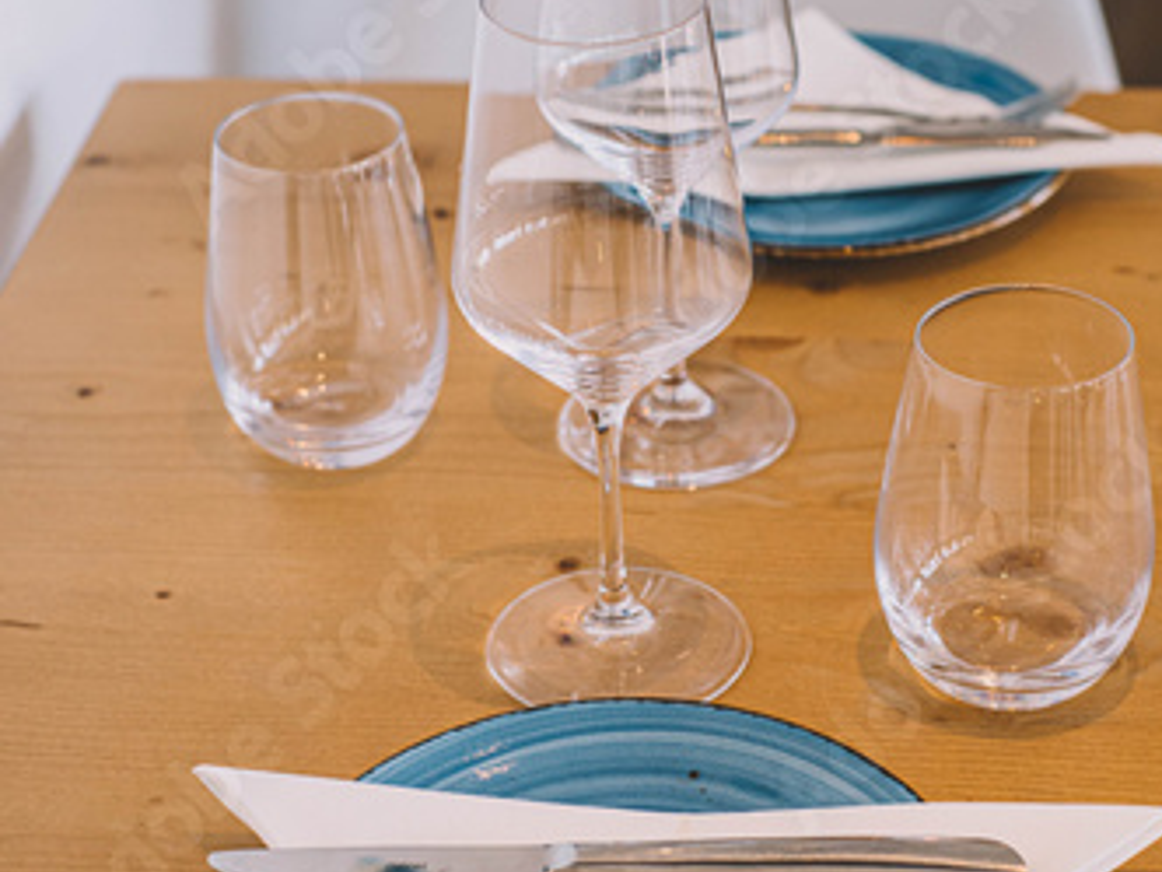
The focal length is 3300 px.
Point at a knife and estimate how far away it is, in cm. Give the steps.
Location: (593, 859)
Edge pixels: (215, 866), (1013, 852)
Size in the image = √((1013 - 215)² + (866 - 852)²) = 798 px
Real size ≈ 22.2 cm
Distance = focal length × real size / size in the image = 3300 × 22.2 / 798 = 91.8 cm
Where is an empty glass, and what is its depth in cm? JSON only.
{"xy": [600, 278], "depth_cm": 96.1}
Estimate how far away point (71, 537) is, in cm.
110.1
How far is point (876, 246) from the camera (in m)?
1.242
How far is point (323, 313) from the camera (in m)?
1.150
